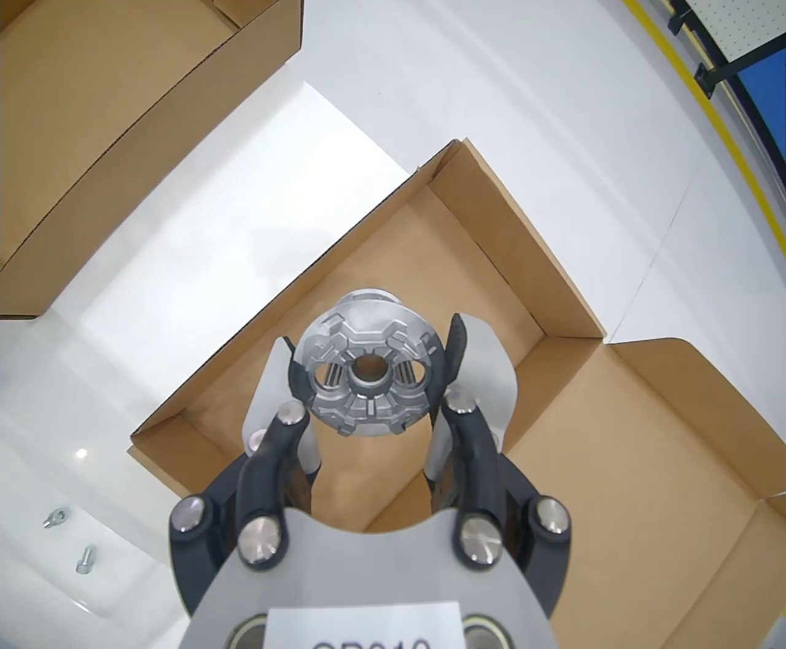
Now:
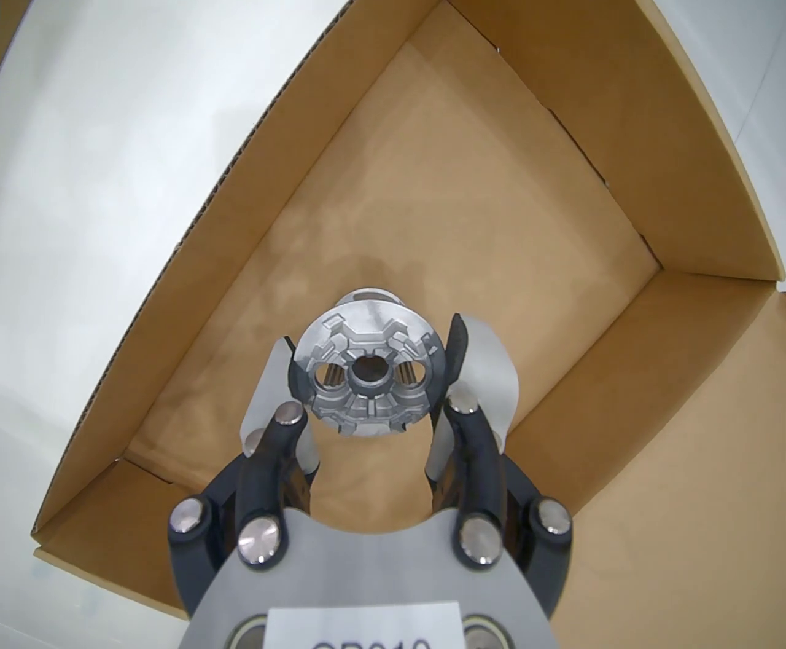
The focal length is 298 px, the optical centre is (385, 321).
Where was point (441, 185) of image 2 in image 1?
[418, 271]
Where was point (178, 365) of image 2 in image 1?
[243, 354]
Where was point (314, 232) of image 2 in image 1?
[346, 285]
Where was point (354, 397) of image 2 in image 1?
moved
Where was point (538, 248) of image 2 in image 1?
[471, 313]
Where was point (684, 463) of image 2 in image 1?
[556, 444]
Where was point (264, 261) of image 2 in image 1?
[314, 297]
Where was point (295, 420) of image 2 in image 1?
on the gripper
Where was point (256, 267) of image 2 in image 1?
[309, 300]
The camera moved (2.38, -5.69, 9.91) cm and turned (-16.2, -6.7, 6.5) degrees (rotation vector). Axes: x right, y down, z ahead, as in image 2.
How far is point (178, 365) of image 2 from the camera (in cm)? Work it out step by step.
Same point in image 1: (243, 354)
Lens distortion: small
Corrected for the turn = (243, 354) rotated by (16.2, 6.7, -6.5) degrees = (283, 283)
Parallax in x = 283 - 178 = 105 px
Pixels from centre = 283 - 385 = -102 px
Depth = (focal length · move right - pixels from centre · move ahead) / parallax = (298 · 2.38 - (-102) · 9.91) / 105 = (709.24 - (-1010.82)) / 105 = 1720.06 / 105 = 16.4 cm
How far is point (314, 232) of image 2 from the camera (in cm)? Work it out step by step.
Same point in image 1: (346, 285)
Lens distortion: small
Corrected for the turn = (346, 285) rotated by (16.2, 6.7, -6.5) degrees = (371, 198)
Parallax in x = 371 - 314 = 57 px
Pixels from centre = 371 - 385 = -14 px
Depth = (focal length · move right - pixels from centre · move ahead) / parallax = (298 · 2.38 - (-14) · 9.91) / 57 = (709.24 - (-138.74)) / 57 = 847.98 / 57 = 14.9 cm
